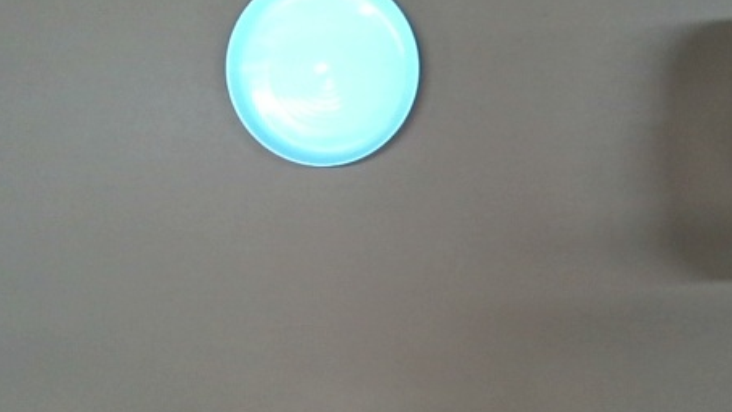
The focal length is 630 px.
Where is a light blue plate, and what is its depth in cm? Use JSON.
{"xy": [323, 50], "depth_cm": 60.8}
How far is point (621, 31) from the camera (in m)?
0.609
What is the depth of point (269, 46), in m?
0.607
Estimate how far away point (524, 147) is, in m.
0.622
